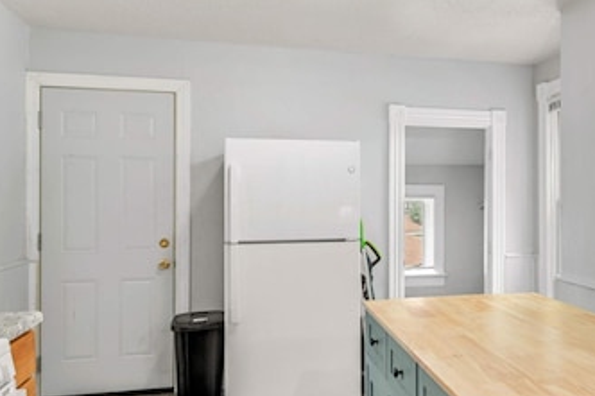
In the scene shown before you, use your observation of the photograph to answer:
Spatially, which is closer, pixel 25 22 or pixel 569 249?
pixel 569 249

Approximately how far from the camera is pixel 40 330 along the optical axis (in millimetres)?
3958

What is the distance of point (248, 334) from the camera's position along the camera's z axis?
3250 mm

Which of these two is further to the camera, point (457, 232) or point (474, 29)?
point (457, 232)

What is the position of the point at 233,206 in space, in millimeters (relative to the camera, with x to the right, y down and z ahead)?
(-331, 48, 3219)

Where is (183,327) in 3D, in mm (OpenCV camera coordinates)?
(-651, 767, 3530)

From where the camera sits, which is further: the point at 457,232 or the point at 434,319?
the point at 457,232

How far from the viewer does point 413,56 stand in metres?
4.20

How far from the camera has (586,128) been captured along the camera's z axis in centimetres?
284

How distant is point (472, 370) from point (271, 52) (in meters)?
3.23

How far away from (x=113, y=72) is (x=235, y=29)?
889 millimetres

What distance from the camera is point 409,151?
542 centimetres

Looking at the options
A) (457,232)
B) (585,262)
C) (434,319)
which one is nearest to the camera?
(434,319)

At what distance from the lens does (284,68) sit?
163 inches

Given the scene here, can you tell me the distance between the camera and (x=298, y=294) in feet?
10.7

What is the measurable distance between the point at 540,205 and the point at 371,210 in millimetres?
1345

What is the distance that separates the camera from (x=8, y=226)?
12.0ft

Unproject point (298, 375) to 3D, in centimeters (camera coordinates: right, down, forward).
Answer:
(2, 101, 329)

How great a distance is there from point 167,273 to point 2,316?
172 centimetres

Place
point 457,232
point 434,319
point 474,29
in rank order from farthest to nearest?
point 457,232 → point 474,29 → point 434,319

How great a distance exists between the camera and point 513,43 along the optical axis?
3.78 m

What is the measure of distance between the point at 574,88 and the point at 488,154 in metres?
1.42

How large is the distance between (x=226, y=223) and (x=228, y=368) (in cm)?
81
